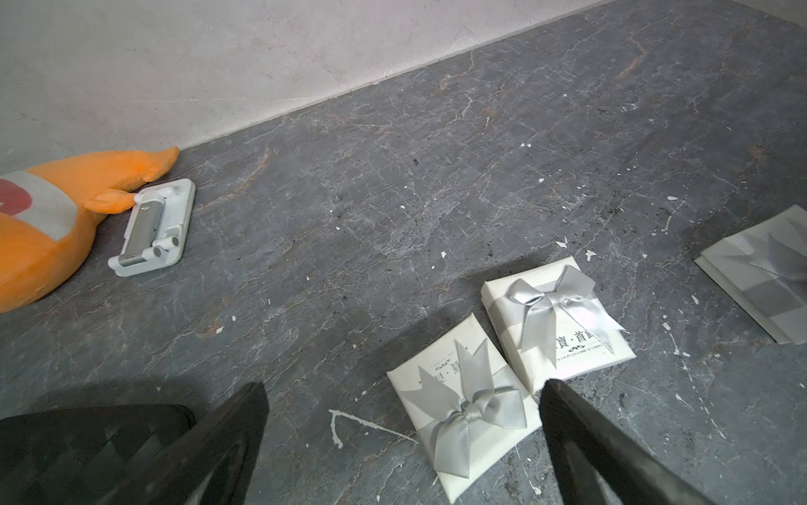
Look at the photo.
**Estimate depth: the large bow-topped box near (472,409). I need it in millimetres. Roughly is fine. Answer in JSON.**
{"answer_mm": 173}

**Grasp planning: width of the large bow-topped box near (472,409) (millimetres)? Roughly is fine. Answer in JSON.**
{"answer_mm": 71}

